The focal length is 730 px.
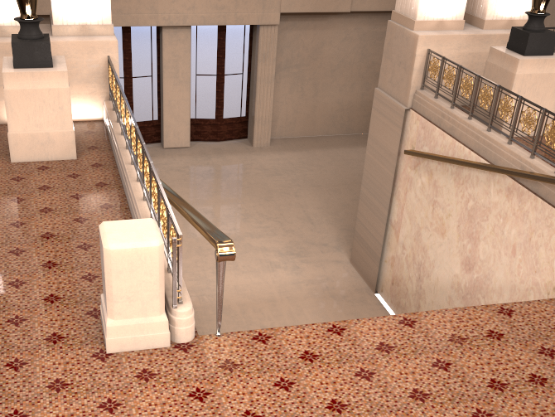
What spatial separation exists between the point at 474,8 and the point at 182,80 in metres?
7.38

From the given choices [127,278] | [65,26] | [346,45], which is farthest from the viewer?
[346,45]

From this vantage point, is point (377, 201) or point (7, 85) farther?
point (377, 201)

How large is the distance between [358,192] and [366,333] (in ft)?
33.6

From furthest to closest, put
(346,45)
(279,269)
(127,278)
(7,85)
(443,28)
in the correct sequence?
(346,45)
(279,269)
(443,28)
(7,85)
(127,278)

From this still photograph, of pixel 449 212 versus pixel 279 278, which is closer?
pixel 449 212

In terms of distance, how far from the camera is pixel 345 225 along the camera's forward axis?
13961 mm

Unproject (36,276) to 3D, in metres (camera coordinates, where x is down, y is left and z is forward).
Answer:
(0.53, 1.93, 5.71)

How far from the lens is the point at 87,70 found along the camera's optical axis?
902 cm

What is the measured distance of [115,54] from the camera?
9.06m

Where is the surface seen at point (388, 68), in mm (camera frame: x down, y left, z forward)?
(-1996, -1584, 11062)

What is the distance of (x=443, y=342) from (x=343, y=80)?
13460mm

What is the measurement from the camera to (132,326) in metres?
4.83

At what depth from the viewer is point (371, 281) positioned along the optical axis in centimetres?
1179

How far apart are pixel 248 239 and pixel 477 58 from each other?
4.89 m

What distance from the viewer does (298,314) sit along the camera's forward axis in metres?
11.0

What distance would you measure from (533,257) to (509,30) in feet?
13.4

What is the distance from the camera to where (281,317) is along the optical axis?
10.9 meters

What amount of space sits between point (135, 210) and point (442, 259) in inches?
188

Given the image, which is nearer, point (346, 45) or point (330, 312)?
point (330, 312)

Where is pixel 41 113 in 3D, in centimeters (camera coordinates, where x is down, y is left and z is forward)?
(-101, 249, 775)

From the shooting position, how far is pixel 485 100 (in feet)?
29.6

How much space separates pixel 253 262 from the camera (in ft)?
40.6
